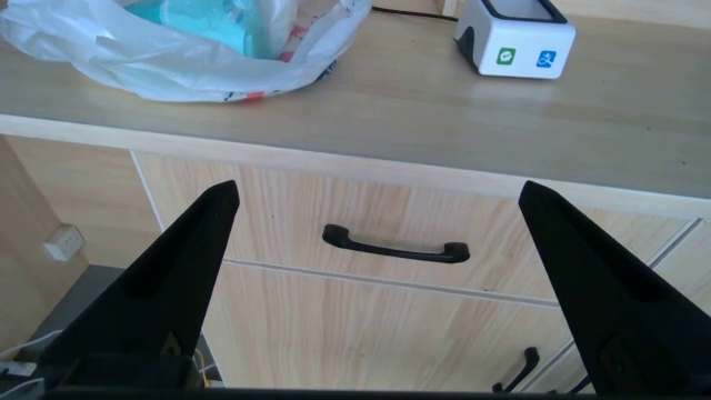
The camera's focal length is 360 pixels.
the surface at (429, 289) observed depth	0.350 m
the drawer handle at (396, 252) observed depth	0.303 m
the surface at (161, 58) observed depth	0.235 m
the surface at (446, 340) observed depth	0.415 m
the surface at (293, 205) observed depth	0.289 m
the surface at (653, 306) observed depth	0.075 m
